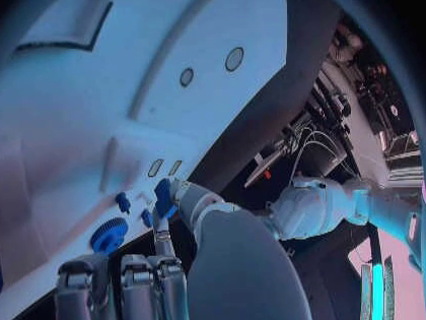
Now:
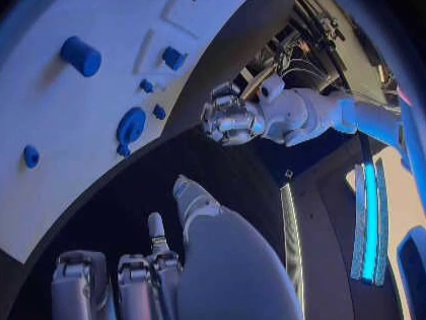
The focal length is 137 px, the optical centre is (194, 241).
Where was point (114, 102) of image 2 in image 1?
[79, 222]
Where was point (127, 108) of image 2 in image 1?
[100, 222]
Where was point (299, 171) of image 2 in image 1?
[301, 249]
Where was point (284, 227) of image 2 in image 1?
hidden
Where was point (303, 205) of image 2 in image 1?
[304, 286]
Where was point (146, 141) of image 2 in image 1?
[135, 236]
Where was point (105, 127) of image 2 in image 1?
[74, 242]
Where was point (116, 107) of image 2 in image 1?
[83, 225]
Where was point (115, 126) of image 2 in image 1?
[87, 239]
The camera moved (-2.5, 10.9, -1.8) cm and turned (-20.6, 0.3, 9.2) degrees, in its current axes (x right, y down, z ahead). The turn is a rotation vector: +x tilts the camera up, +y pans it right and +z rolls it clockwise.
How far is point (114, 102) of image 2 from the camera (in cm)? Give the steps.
Match in image 1: (79, 222)
Lens distortion: too large to triangulate
Estimated depth ~ 12.5 cm
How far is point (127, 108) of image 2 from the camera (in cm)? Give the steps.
Match in image 1: (100, 222)
Lens distortion: too large to triangulate
Estimated depth ~ 15.6 cm
